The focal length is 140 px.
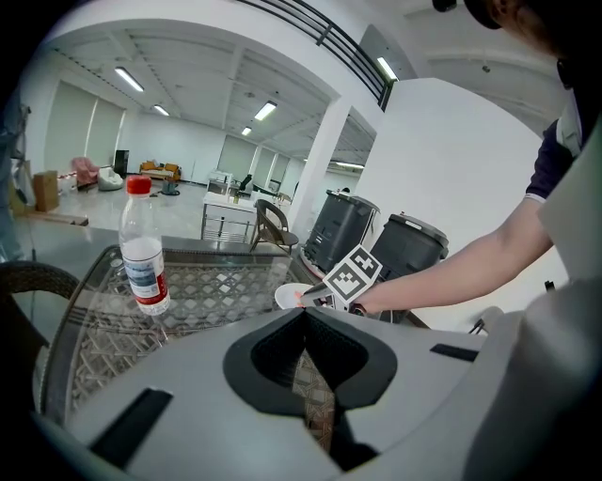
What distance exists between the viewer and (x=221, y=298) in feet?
0.942

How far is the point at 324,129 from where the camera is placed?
5.264ft

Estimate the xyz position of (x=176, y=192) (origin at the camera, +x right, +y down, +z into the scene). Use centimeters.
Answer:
(-351.4, -133.4, 311.4)

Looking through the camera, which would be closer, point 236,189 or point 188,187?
point 236,189

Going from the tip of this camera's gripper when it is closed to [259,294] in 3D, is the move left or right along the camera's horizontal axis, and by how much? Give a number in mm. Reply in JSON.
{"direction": "left", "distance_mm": 117}

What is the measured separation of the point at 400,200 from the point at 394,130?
121.1cm

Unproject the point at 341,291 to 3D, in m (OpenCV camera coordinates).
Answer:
(0.070, 0.092, 0.236)

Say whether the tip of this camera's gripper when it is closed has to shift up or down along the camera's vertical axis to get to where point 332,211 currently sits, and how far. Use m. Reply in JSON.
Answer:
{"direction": "up", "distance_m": 0.367}

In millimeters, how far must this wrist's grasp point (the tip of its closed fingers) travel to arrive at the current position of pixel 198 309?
270

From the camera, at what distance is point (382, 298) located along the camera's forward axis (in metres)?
0.223

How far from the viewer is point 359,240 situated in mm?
1576

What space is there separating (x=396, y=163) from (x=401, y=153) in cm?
17.8

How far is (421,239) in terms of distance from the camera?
86.5 centimetres

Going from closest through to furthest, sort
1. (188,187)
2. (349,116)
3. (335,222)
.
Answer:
1. (335,222)
2. (349,116)
3. (188,187)

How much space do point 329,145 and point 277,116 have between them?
91.26 inches

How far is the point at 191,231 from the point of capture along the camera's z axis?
199.3cm

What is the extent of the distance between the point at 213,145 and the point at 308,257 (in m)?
5.691

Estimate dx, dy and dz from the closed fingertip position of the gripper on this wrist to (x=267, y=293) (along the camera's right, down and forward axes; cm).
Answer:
(-9.8, 9.0, 24.7)

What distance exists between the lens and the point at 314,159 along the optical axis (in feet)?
5.553

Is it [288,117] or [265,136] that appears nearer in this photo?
[288,117]

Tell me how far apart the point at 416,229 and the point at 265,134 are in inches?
211.60

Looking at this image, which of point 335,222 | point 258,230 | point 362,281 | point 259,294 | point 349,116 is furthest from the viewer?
point 349,116

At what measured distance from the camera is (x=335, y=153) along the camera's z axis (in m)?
4.205

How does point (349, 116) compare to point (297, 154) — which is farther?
point (297, 154)

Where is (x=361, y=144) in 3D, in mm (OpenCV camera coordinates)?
(1453, -2319, 2918)

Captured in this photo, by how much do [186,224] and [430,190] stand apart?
373.4 centimetres

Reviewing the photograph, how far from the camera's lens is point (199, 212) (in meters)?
2.716
